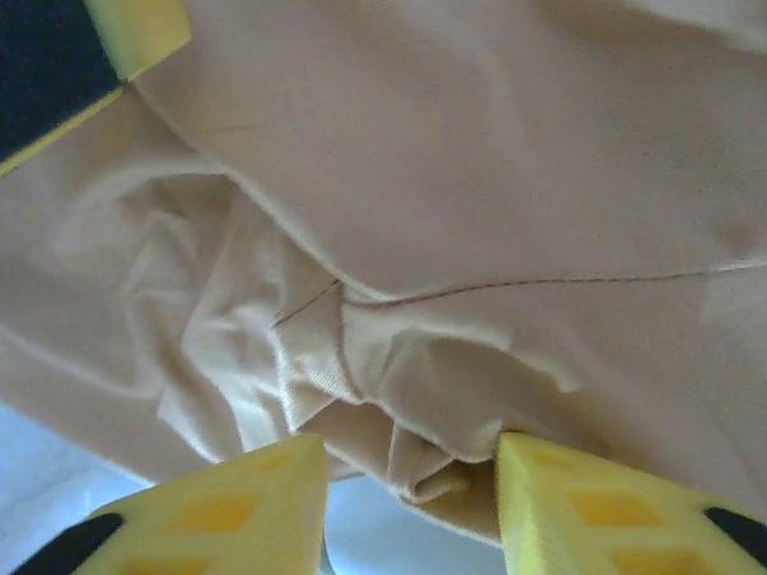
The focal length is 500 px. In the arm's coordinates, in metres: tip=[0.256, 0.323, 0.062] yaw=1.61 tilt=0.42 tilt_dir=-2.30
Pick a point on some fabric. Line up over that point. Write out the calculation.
Fabric: at (425, 209)
Spot straight below the gripper: (411, 456)
Error right in the picture ≈ 0.000 m
Error up in the picture ≈ 0.045 m
Picture right, in the arm's axes = (cos(yaw), sin(yaw)) = (cos(1.61), sin(1.61)) = (-0.039, 0.999)
Picture up, in the arm's axes = (-sin(yaw), cos(yaw)) = (-0.999, -0.039)
Move = error right × picture right + error up × picture up = 0.000 × (-0.039, 0.999) + 0.045 × (-0.999, -0.039) = (-0.045, -0.002) m
Goal = tip + move = (0.256, 0.323) + (-0.045, -0.002) = (0.211, 0.321) m
Distance to move = √((-0.045)² + (-0.002)²) = 0.045 m
Lined up already (within 0.02 m)? 0.045 ≥ 0.02, so no
